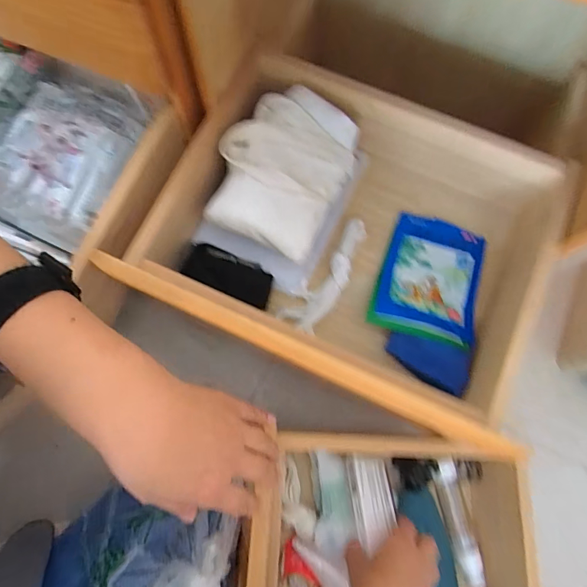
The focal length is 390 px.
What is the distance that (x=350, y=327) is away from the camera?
0.468 m

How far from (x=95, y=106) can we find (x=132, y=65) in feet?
0.487

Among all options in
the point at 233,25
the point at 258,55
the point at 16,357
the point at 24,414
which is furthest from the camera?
the point at 24,414

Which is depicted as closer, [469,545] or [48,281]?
[48,281]

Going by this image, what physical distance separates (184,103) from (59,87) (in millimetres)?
215

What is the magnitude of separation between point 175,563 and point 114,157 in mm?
448

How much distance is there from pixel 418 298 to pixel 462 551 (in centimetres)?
31.3

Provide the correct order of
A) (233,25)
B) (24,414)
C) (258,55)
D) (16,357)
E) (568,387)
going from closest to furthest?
(16,357) → (233,25) → (258,55) → (24,414) → (568,387)

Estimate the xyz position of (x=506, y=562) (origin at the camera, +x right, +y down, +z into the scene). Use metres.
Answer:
(0.266, 0.336, 0.487)

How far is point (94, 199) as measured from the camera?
0.452 meters

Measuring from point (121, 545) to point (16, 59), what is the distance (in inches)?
22.09

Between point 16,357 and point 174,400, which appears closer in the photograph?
point 16,357

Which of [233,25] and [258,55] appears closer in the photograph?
[233,25]

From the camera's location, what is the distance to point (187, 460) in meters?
0.238

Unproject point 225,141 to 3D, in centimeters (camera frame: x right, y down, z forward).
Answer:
(-7.5, -16.9, 43.5)

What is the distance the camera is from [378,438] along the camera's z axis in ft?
1.385

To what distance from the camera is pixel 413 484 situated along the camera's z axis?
0.468 m

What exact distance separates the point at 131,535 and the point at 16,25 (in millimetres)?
492

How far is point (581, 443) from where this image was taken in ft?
1.874

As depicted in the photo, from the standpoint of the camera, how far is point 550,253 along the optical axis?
1.303ft

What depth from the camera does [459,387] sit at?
402 mm

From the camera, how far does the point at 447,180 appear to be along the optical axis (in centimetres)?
48.5

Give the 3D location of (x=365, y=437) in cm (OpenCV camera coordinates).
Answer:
(7.7, 15.5, 42.0)
